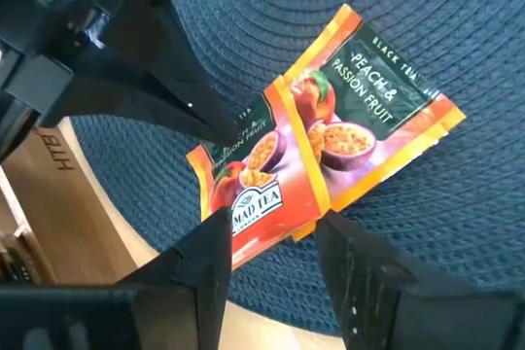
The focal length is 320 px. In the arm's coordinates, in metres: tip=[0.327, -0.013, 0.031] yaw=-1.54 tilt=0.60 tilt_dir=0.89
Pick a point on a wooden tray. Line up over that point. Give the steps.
Wooden tray: at (20, 210)
Going straight down, the gripper lands at: (292, 222)
Gap right in the picture: about -0.142 m
Gap up in the picture: about 0.000 m
Picture right, in the arm's axes = (cos(yaw), sin(yaw)) = (cos(-1.54), sin(-1.54)) = (0.031, -1.000)
Picture up, in the arm's axes = (-sin(yaw), cos(yaw)) = (1.000, 0.031)
Move = gap right * picture right + gap up * picture up = -0.142 * (0.031, -1.000) + 0.000 * (1.000, 0.031) = (-0.004, 0.142) m
New position = tip + move = (0.327, -0.013) + (-0.004, 0.142) = (0.323, 0.129) m
Distance to move = sqrt((-0.004)^2 + 0.142^2) = 0.142 m
Lined up before the move (within 0.02 m)? 0.142 >= 0.02, so no
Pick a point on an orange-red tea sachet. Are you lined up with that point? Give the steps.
Orange-red tea sachet: at (253, 180)
Going straight down, the gripper lands at: (292, 222)
Gap right in the picture: about -0.022 m
Gap up in the picture: about 0.017 m
Picture right, in the arm's axes = (cos(yaw), sin(yaw)) = (cos(-1.54), sin(-1.54)) = (0.031, -1.000)
Picture up, in the arm's axes = (-sin(yaw), cos(yaw)) = (1.000, 0.031)
Move = gap right * picture right + gap up * picture up = -0.022 * (0.031, -1.000) + 0.017 * (1.000, 0.031) = (0.016, 0.023) m
New position = tip + move = (0.327, -0.013) + (0.016, 0.023) = (0.343, 0.010) m
Distance to move = sqrt(0.016^2 + 0.023^2) = 0.028 m
Lined up (within 0.02 m)? 0.028 >= 0.02, so no
